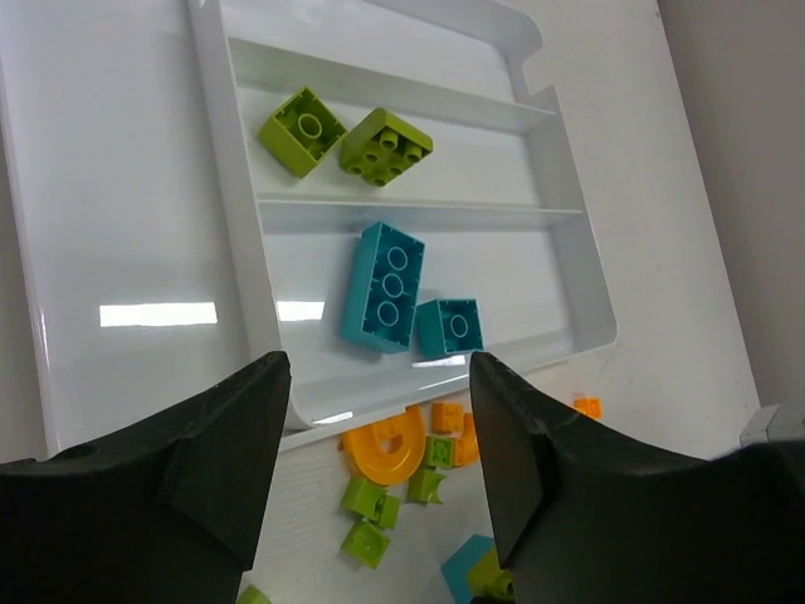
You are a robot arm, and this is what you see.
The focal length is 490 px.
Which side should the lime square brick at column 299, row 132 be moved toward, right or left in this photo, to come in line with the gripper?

right

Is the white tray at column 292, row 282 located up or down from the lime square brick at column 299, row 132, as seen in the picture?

down

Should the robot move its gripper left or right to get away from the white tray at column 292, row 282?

right

